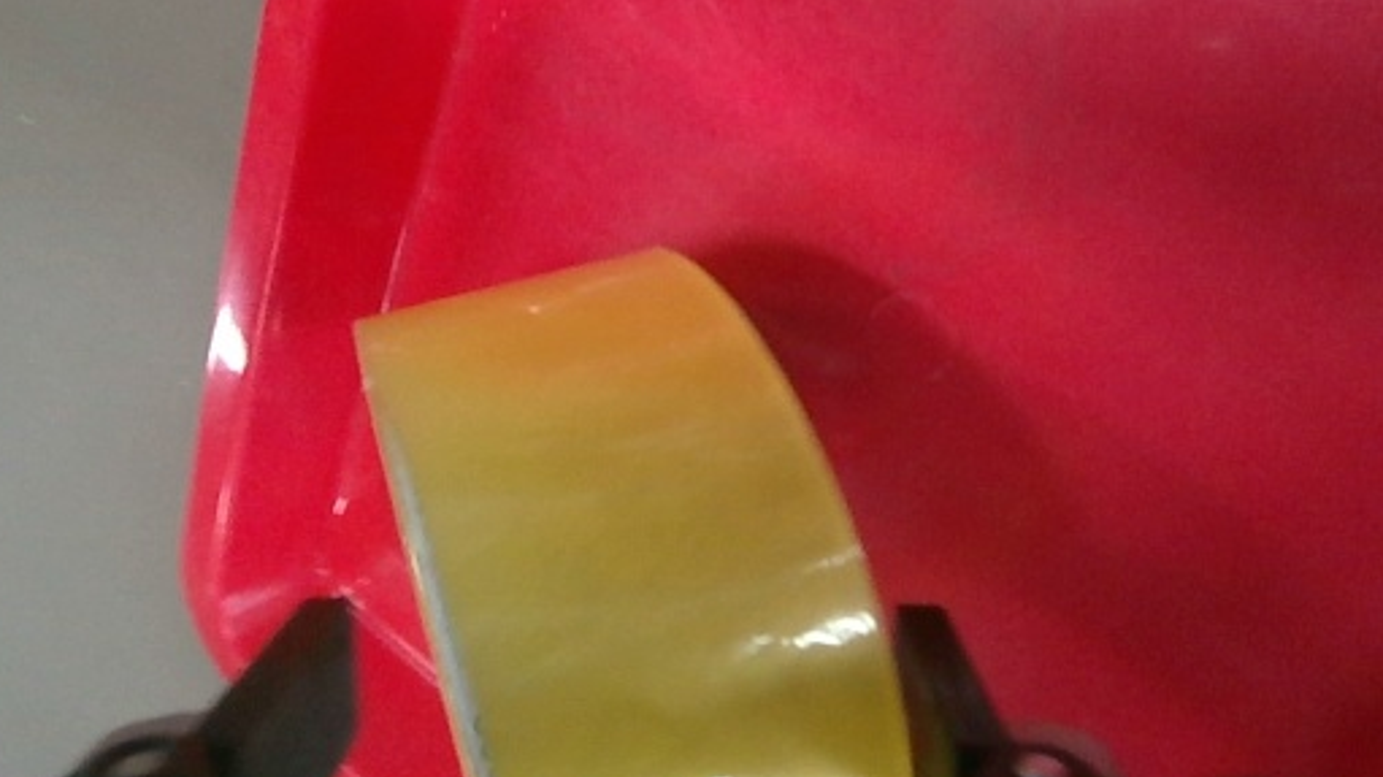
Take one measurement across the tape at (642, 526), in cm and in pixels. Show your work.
Actual span ≈ 5.6 cm
Opposite edges: (436, 654), (858, 545)
Span in the image = √((858 − 436)² + (654 − 545)²) = 436 px
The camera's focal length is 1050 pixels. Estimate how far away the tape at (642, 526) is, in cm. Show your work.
Depth = focal length × actual span / span in the image = 1050 × 5.6 / 436 = 13.5 cm
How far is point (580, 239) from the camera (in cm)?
21.4
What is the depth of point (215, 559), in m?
0.272
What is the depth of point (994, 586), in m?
0.193
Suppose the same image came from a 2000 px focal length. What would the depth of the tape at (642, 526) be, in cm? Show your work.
Depth = focal length × actual span / span in the image = 2000 × 5.6 / 436 = 25.7 cm
